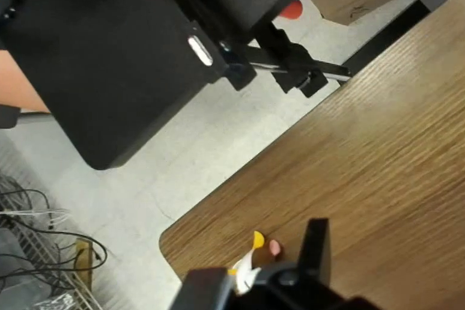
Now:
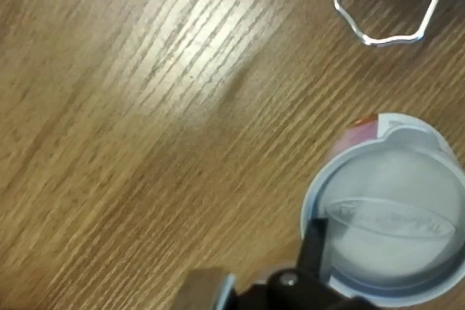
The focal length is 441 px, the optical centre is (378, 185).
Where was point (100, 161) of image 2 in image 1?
[394, 192]
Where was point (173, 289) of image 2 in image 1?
[404, 283]
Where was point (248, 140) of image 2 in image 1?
out of view
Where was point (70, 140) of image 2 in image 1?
[381, 175]
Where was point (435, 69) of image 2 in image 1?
out of view
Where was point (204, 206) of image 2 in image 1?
[447, 238]
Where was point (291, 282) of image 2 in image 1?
on the gripper
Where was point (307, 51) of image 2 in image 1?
out of view
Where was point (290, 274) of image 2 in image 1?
on the gripper
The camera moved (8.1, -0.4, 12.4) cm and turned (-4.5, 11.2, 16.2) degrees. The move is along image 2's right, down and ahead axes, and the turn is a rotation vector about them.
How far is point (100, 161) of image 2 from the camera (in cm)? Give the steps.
Same point in image 1: (394, 192)
Lens distortion: small
Without the rotation = (394, 192) rotated by (4.5, -11.2, -16.2) degrees = (305, 165)
Parallax in x = 305 - 100 = 205 px
Pixels from centre = 305 - 378 = -73 px
Depth = (focal length · move right - pixels from centre · move ahead) / parallax = (441 · 8.1 - (-73) · 12.4) / 205 = (3572.1 - (-905.2)) / 205 = 4477.3 / 205 = 21.8 cm
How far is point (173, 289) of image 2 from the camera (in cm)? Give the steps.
Same point in image 1: (404, 283)
Lens distortion: small
Without the rotation = (404, 283) rotated by (4.5, -11.2, -16.2) degrees = (340, 249)
Parallax in x = 340 - 173 = 167 px
Pixels from centre = 340 - 378 = -38 px
Depth = (focal length · move right - pixels from centre · move ahead) / parallax = (441 · 8.1 - (-38) · 12.4) / 167 = (3572.1 - (-471.2)) / 167 = 4043.3 / 167 = 24.2 cm
